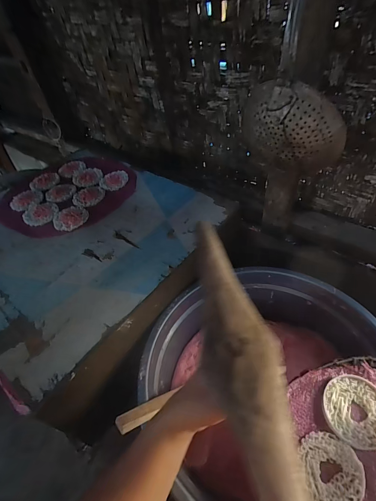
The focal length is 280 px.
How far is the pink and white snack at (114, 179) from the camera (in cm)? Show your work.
Edges: (100, 187), (127, 173)
True span ≈ 8.1 cm
Span in the image = sqrt((127 - 100)^2 + (187 - 173)^2) = 30 px
Depth = focal length * true span / span in the image = 280 * 8.1 / 30 = 75.6 cm
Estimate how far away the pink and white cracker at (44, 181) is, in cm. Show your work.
Edges: (31, 189), (58, 174)
True span ≈ 8.6 cm
Span in the image = sqrt((58 - 31)^2 + (189 - 174)^2) = 31 px
Depth = focal length * true span / span in the image = 280 * 8.6 / 31 = 77.7 cm
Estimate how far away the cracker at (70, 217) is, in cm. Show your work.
Edges: (54, 227), (88, 211)
True span ≈ 8.7 cm
Span in the image = sqrt((88 - 54)^2 + (227 - 211)^2) = 38 px
Depth = focal length * true span / span in the image = 280 * 8.7 / 38 = 64.1 cm
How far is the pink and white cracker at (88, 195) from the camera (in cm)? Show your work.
Edges: (72, 201), (105, 192)
True span ≈ 8.6 cm
Span in the image = sqrt((105 - 72)^2 + (201 - 192)^2) = 34 px
Depth = focal length * true span / span in the image = 280 * 8.6 / 34 = 70.8 cm
